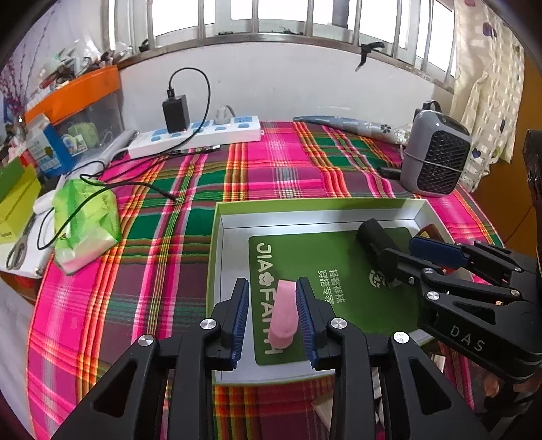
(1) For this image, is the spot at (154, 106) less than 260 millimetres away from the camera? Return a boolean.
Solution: false
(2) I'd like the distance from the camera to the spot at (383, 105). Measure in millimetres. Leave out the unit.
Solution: 499
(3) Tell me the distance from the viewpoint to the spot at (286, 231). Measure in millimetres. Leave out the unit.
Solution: 204
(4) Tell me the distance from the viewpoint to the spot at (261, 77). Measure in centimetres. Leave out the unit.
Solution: 43.7
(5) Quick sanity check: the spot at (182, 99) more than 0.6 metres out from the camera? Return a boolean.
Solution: false
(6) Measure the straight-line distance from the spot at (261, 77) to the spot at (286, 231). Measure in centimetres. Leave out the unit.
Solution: 46.3
